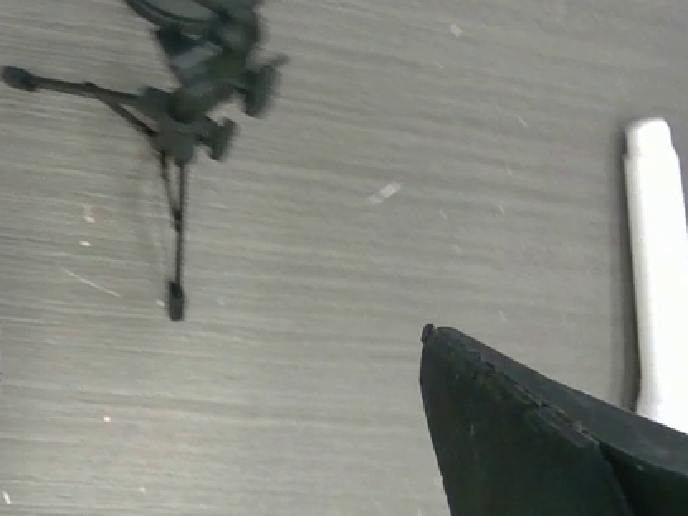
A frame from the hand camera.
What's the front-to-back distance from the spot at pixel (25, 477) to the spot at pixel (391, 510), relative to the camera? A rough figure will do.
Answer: It's 3 in deeper.
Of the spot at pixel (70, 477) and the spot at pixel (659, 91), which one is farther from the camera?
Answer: The spot at pixel (659, 91) is further away.
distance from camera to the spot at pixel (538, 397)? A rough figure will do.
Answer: 4 in or so.
